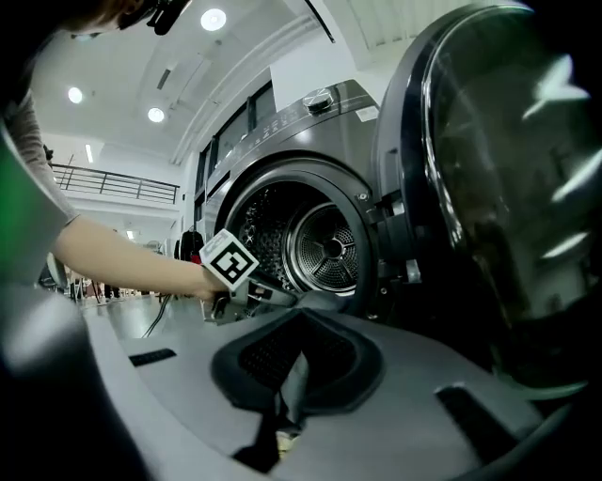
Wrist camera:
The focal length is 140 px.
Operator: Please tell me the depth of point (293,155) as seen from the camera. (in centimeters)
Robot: 26.5 centimeters
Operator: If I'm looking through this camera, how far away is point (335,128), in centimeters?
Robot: 21.5 centimeters
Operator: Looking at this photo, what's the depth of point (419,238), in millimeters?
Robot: 105 millimeters
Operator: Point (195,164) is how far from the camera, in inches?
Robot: 137.1 inches
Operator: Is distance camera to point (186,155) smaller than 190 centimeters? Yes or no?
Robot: no
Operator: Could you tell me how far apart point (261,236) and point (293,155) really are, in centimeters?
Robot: 47.1 centimeters
